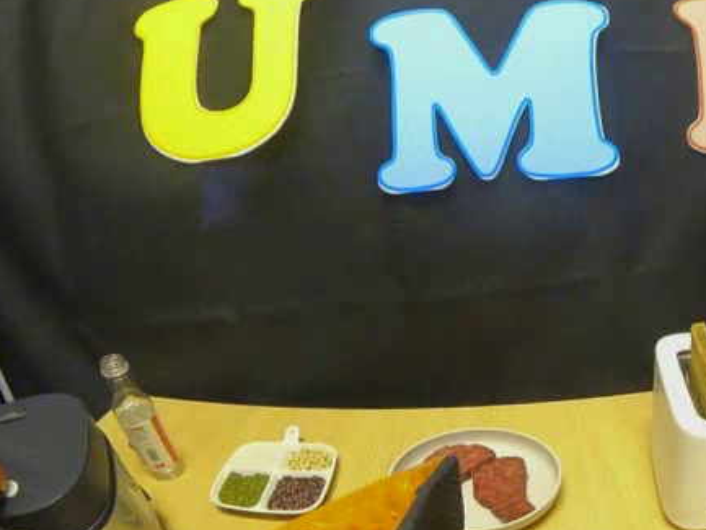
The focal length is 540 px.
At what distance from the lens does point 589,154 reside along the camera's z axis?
71.3 centimetres

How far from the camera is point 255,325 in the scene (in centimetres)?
86.8

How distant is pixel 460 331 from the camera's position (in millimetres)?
808

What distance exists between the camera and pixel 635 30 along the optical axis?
662mm

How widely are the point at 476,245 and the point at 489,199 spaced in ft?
0.265

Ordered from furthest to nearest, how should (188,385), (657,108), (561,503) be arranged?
(188,385) > (657,108) > (561,503)

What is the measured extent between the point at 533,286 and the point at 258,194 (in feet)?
1.526

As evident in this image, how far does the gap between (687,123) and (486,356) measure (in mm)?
543

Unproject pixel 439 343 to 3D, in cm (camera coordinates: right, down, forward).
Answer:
(13.4, 14.0, 81.7)

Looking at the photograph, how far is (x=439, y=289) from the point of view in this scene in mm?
800

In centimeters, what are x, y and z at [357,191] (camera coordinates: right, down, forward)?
(0.5, -12.3, 79.1)

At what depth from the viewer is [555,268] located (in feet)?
2.492

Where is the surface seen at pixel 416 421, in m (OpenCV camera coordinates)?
(0.080, 0.260, 0.745)

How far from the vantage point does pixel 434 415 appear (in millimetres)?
749

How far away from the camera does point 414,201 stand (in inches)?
30.67

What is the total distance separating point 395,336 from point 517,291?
0.212 metres

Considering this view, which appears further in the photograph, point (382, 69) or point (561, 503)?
point (382, 69)

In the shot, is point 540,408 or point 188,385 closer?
point 540,408

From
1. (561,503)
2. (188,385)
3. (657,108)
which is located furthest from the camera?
(188,385)

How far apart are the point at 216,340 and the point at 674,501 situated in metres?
0.743

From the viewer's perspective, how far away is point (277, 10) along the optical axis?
752 millimetres

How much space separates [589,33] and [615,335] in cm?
56.1
